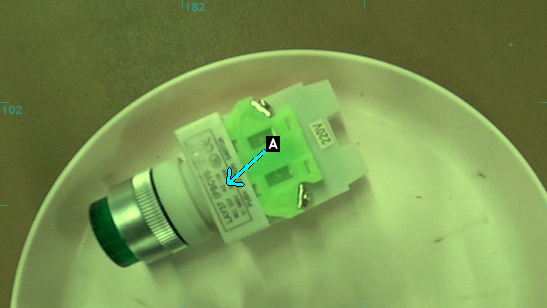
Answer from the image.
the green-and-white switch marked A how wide about 36 mm
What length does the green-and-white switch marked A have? about 77 mm
